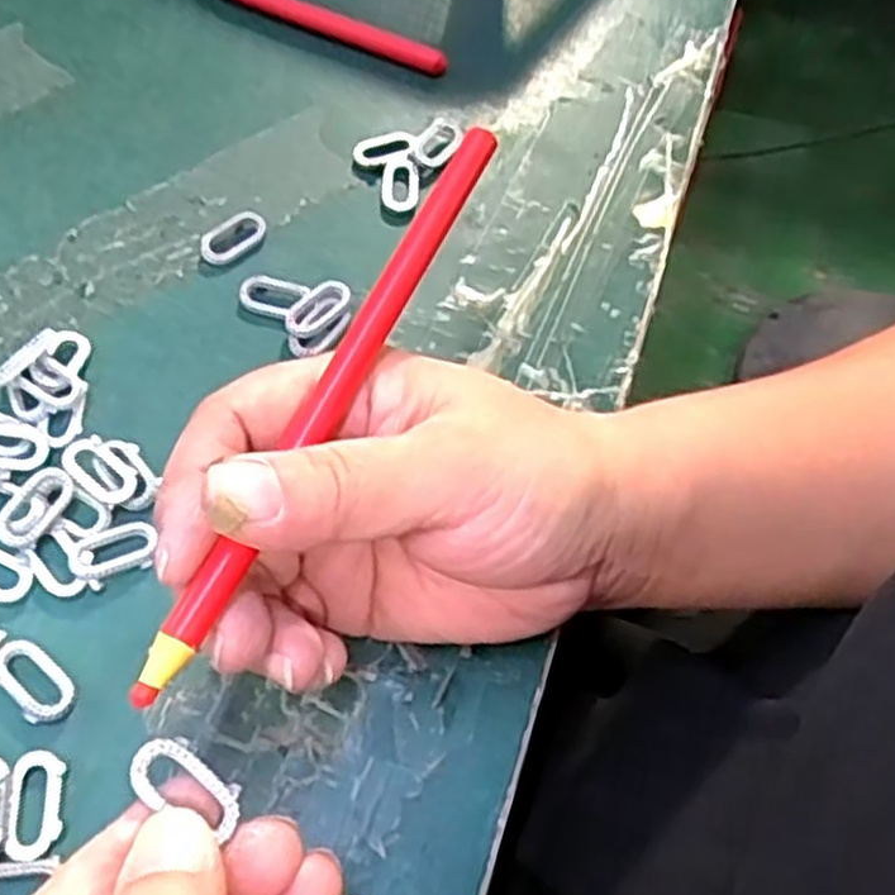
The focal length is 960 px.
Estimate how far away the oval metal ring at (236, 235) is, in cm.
33.3
